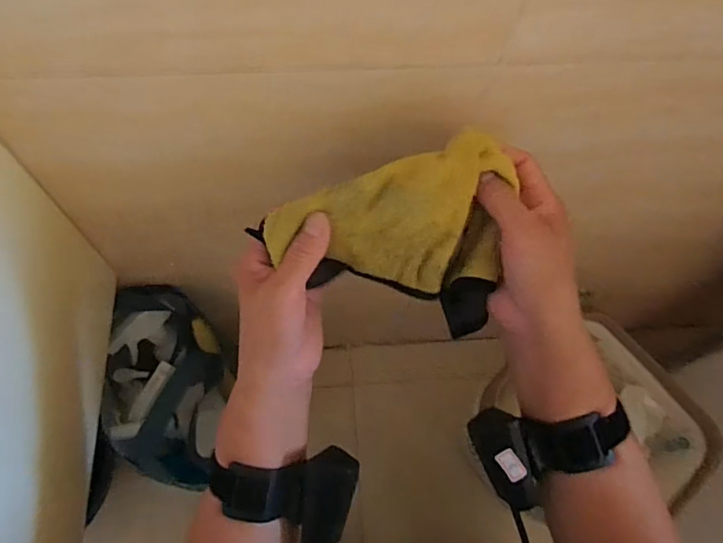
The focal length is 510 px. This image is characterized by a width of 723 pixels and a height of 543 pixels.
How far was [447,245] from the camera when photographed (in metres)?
0.347

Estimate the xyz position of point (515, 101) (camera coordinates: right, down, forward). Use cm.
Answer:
(10.8, -12.0, 36.8)

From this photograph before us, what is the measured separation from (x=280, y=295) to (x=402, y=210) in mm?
94

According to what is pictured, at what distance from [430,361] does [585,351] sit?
443 millimetres

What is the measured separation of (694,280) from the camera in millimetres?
652

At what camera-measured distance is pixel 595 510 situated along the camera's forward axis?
35.1cm

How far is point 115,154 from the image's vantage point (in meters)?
0.395

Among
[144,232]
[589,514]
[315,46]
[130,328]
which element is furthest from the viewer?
[130,328]

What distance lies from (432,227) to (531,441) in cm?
17.2

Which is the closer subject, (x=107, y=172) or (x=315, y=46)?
(x=315, y=46)

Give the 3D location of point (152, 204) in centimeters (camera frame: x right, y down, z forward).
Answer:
(-18.9, -6.0, 45.6)

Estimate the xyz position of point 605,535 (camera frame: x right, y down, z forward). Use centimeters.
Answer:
(16.5, 17.9, 34.7)

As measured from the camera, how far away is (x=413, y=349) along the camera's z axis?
786mm

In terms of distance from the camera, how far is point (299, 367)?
1.135 feet

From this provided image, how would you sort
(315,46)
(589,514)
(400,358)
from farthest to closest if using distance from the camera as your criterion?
1. (400,358)
2. (589,514)
3. (315,46)

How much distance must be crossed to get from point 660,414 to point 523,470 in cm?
33.1

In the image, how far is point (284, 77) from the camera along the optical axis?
1.098 feet

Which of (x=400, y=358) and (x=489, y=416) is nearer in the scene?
(x=489, y=416)

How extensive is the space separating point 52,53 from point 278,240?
0.173 m

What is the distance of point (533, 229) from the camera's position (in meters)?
0.331

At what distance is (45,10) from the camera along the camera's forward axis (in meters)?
0.278

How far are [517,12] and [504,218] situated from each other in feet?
0.395

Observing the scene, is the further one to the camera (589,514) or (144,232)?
(144,232)
